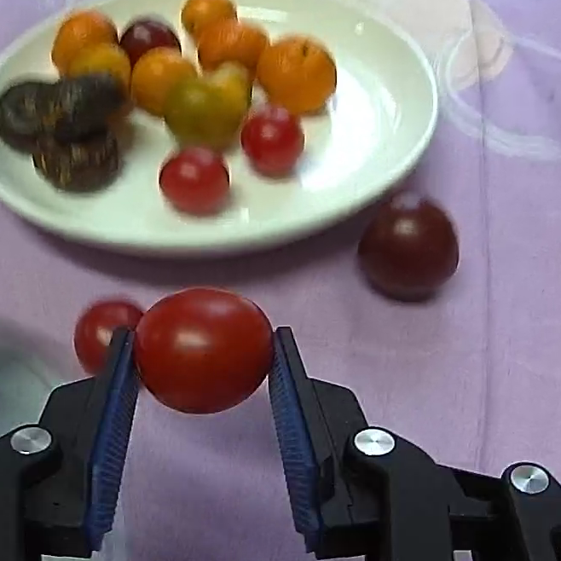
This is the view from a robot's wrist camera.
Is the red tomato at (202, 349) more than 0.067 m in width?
No.
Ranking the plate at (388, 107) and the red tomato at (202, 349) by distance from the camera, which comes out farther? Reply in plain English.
Looking at the plate at (388, 107) and the red tomato at (202, 349), the one further back is the plate.
